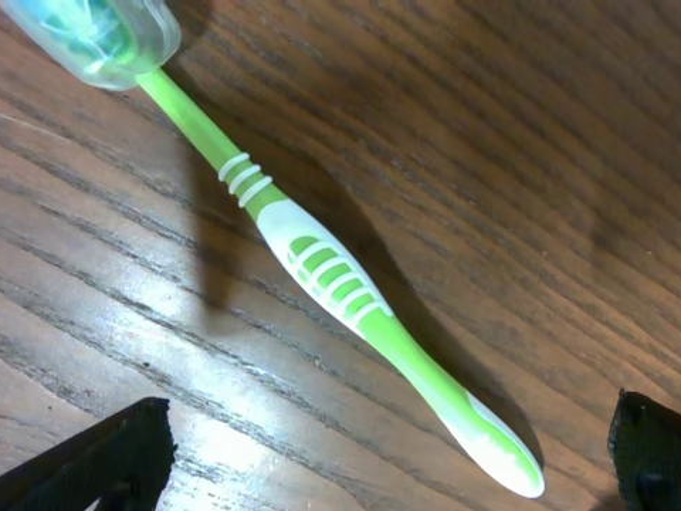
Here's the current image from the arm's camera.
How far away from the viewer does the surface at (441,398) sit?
5.0 in
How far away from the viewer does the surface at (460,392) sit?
5.0 in
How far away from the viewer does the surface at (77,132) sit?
4.2 in
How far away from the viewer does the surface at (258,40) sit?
4.0 in
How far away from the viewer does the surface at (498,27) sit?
4.1 in
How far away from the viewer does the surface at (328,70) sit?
4.1 in
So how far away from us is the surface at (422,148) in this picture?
4.4 in
